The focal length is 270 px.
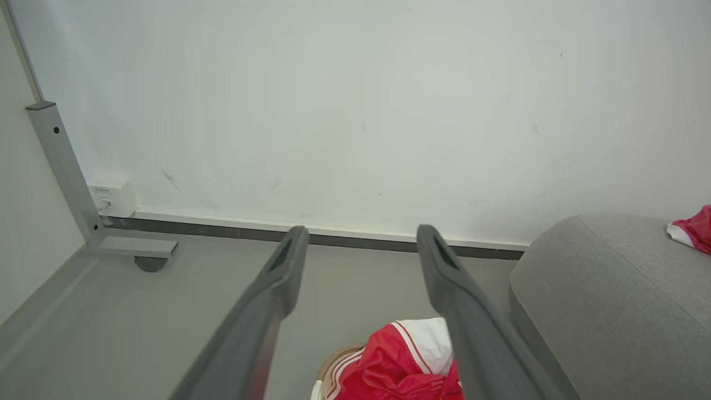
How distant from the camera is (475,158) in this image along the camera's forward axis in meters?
0.72

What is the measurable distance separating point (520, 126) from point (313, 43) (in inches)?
21.06

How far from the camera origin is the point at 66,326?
1.688 feet

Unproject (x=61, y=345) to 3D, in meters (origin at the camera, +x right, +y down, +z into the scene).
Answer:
(-0.565, 0.255, 0.485)

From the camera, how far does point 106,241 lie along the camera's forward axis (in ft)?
2.03

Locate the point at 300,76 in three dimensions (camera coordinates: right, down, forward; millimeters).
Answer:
(-120, -297, 583)

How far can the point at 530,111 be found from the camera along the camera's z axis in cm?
65.4

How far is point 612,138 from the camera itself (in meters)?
0.70

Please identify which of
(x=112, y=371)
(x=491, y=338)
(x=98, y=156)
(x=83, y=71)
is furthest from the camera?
(x=98, y=156)

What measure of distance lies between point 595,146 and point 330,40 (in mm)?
742

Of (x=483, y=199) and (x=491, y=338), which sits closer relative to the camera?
(x=491, y=338)

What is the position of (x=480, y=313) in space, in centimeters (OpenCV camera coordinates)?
(3.2, 2.6, 6.8)

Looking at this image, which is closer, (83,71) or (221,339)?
(221,339)

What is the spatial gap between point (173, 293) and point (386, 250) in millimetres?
589

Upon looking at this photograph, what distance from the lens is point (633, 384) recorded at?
0.38 meters

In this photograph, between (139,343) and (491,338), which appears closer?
(491,338)

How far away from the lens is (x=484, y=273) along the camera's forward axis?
85.6 cm

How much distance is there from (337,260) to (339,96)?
44.7 centimetres

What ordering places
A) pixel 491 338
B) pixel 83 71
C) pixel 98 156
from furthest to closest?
pixel 98 156, pixel 83 71, pixel 491 338

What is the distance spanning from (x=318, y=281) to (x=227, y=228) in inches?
12.20

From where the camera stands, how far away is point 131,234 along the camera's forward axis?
73.6 centimetres

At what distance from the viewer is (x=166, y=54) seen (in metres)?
0.54

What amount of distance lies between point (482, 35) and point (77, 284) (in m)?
1.06
